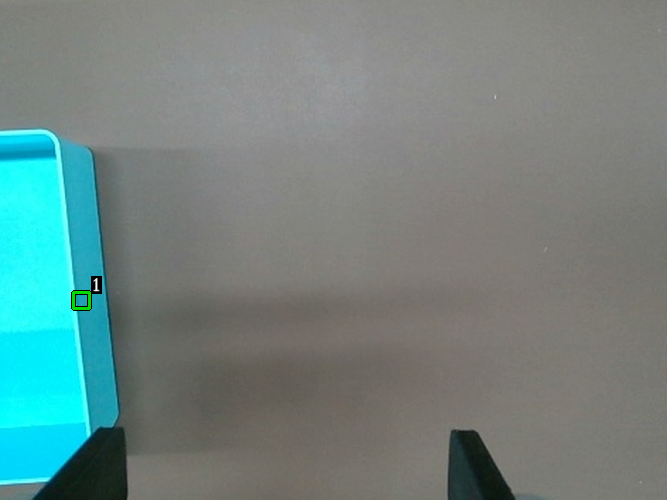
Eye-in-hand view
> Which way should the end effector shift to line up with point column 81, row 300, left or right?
left
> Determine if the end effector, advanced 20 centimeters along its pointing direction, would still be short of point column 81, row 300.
yes
